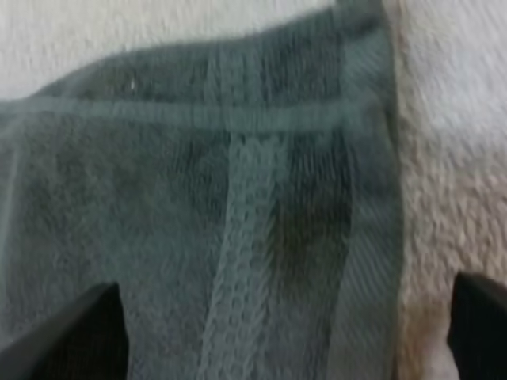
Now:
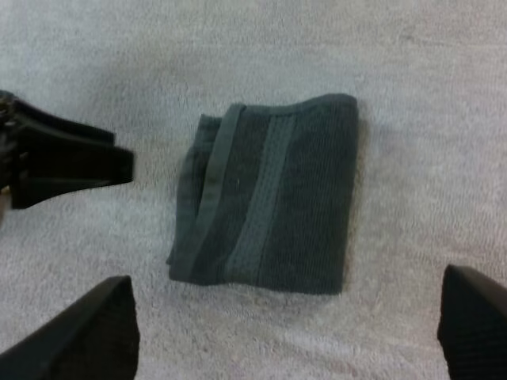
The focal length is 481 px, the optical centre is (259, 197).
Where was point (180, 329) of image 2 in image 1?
out of view
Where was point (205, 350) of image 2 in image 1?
out of view
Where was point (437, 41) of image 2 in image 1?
out of view
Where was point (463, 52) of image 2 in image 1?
out of view
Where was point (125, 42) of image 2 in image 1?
out of view
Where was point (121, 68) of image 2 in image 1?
out of view
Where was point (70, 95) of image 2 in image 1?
out of view
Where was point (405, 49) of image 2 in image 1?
out of view
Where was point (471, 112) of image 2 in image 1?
out of view
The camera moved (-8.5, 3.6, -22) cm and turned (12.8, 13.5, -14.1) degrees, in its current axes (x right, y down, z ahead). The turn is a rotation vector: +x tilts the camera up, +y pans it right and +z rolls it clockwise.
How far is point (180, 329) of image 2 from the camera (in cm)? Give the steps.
Match in image 1: out of view, so can't triangulate
Estimated depth ≈ 38.4 cm
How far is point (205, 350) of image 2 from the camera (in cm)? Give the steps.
Match in image 1: out of view, so can't triangulate
Estimated depth ≈ 37.2 cm
